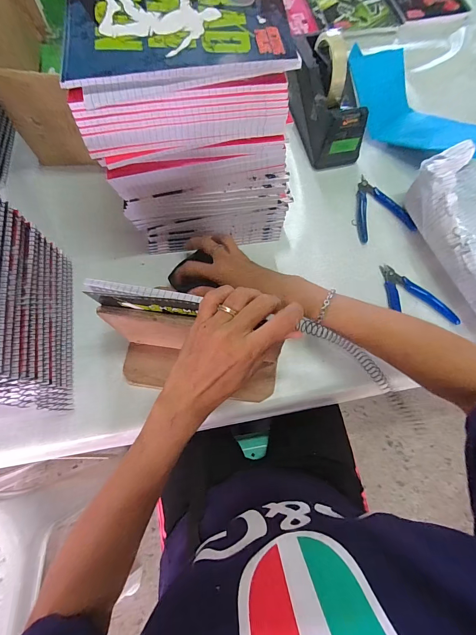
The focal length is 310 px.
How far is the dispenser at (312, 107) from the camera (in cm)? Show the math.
Opposite edges: (300, 36), (349, 165)
True span ≈ 22.2 cm
Apparent span = √((349 - 300)² + (165 - 36)²) = 138 px
Distance = focal length × true span / apparent span = 310 × 22.2 / 138 = 49.9 cm
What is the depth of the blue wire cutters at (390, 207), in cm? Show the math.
Opposite edges: (363, 178), (363, 244)
True span ≈ 10.7 cm
Apparent span = 244 - 178 = 66 px
Distance = focal length × true span / apparent span = 310 × 10.7 / 66 = 50.3 cm
